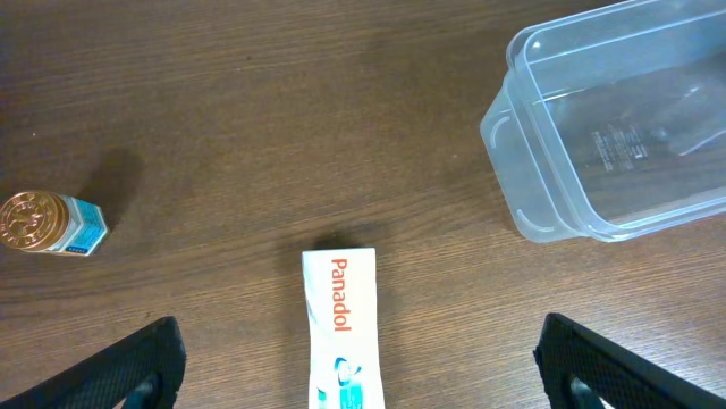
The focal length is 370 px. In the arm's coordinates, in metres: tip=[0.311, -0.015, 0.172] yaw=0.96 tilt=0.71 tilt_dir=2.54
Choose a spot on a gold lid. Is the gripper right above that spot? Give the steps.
Gold lid: pixel (34, 214)
Spot straight below the gripper: (363, 316)
Error right in the image ≈ -0.209 m
Error up in the image ≈ 0.060 m
Image right, in the arm's axes = (cos(yaw), sin(yaw)) = (cos(0.96), sin(0.96)) = (0.574, 0.819)
Image up, in the arm's axes = (-sin(yaw), cos(yaw)) = (-0.819, 0.574)
Move = error right × image right + error up × image up = -0.209 × (0.574, 0.819) + 0.060 × (-0.819, 0.574) = (-0.169, -0.137) m
Target = tip + move = (0.311, -0.015) + (-0.169, -0.137) = (0.142, -0.152) m
Distance to move = √((-0.169)² + (-0.137)²) = 0.218 m
Lined up (within 0.02 m)? 0.218 ≥ 0.02, so no
